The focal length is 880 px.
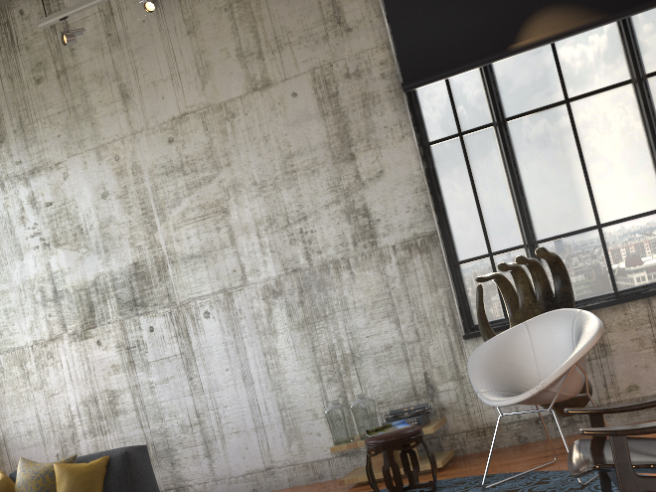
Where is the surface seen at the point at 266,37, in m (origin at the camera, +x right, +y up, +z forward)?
(-0.54, 1.83, 7.93)

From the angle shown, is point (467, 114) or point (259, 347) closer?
point (467, 114)

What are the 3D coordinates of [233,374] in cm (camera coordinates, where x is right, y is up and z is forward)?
(-86, -117, 798)

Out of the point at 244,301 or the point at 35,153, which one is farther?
the point at 35,153

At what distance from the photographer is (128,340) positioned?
329 inches

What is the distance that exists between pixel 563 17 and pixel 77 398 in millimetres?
5608

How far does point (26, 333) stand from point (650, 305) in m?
5.86

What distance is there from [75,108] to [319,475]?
4.19m

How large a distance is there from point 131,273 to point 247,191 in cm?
142

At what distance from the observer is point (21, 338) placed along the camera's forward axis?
878 cm

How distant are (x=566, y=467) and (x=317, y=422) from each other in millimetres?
2566

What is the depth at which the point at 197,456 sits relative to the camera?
26.5 feet

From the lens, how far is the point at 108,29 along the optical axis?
27.8 feet

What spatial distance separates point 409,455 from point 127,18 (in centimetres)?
478

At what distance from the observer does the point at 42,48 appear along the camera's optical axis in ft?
28.7

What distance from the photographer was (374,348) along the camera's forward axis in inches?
297

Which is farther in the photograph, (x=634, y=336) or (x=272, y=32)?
(x=272, y=32)

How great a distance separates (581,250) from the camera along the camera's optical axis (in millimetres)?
7067

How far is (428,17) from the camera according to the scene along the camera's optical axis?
7.42m

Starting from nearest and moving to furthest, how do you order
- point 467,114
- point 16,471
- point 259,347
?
point 16,471, point 467,114, point 259,347

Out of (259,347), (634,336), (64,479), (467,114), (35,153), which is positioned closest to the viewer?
(64,479)

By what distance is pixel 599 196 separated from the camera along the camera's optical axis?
703 centimetres

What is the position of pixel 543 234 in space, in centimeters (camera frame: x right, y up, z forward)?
(175, 10, 718)
